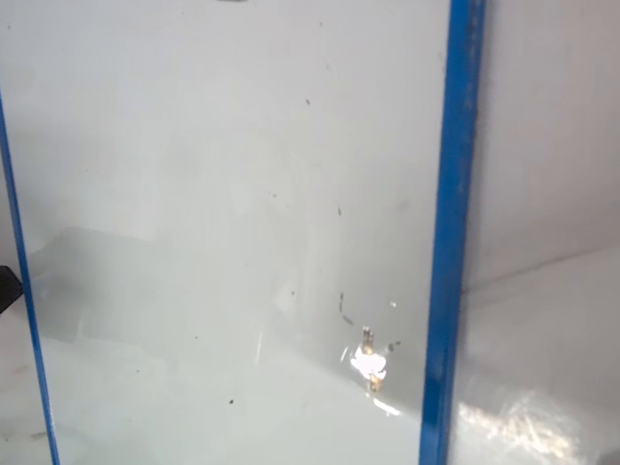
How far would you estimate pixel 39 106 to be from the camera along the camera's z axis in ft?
0.686

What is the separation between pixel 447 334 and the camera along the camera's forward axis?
10.4 centimetres

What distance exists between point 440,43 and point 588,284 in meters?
0.057

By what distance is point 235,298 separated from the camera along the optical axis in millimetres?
150

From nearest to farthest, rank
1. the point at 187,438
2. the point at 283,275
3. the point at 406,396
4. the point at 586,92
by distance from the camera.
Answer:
the point at 586,92, the point at 406,396, the point at 283,275, the point at 187,438

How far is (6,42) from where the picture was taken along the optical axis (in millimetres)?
217

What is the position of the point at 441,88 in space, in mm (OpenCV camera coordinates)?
(30, -30, 97)

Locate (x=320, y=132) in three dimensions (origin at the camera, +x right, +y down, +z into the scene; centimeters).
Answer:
(0.4, -2.4, 12.0)

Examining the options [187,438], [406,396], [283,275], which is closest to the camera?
[406,396]

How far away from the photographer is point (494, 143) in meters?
0.090

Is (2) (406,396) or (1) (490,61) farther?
(2) (406,396)

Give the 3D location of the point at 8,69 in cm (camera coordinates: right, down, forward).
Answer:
(-12.0, -6.1, 22.0)

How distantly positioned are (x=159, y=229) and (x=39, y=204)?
0.082 metres

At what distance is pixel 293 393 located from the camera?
14.0cm

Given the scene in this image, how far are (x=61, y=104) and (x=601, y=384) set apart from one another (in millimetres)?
206

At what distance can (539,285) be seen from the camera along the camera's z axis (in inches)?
3.46

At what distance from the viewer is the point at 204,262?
15.7cm

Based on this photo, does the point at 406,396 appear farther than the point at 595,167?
Yes

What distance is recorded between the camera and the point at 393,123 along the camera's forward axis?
0.106 meters

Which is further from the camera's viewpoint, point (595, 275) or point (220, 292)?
point (220, 292)

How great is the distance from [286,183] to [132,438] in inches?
5.51

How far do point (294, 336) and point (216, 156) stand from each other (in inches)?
2.20

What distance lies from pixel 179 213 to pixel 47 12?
9.2cm
